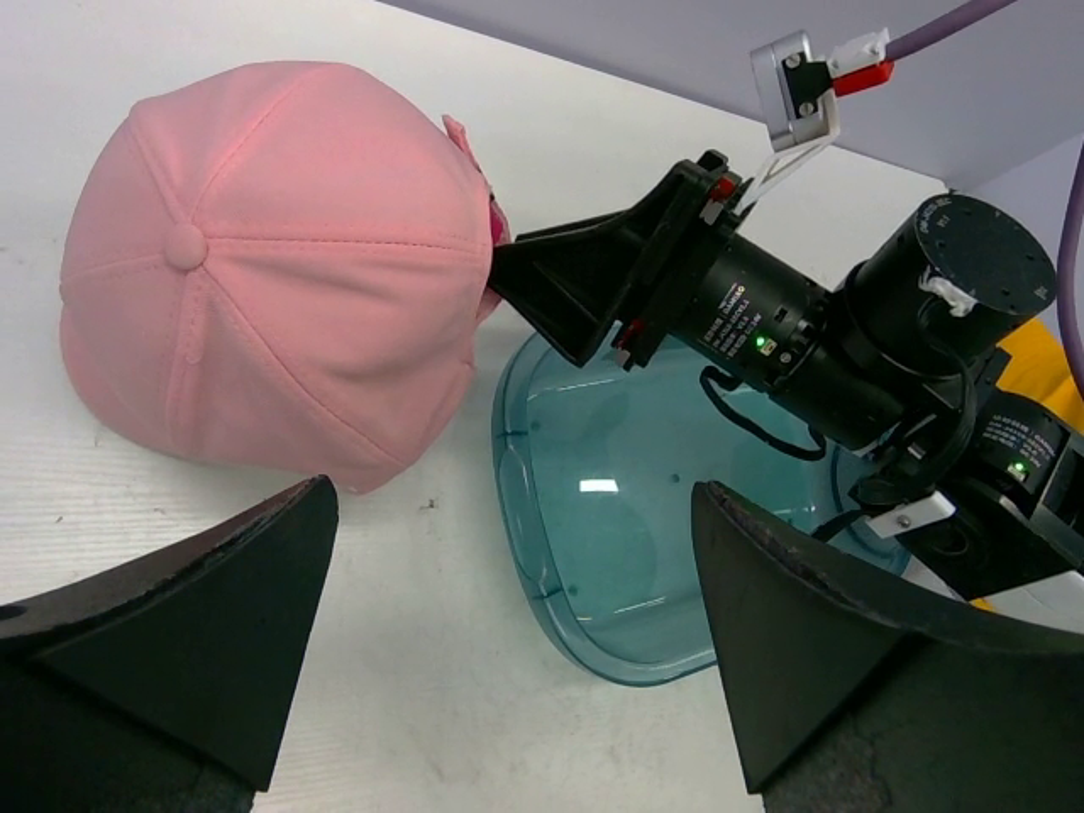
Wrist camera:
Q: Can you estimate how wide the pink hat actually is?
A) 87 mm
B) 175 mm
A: B) 175 mm
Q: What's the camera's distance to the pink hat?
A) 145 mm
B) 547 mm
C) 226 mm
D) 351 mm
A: C) 226 mm
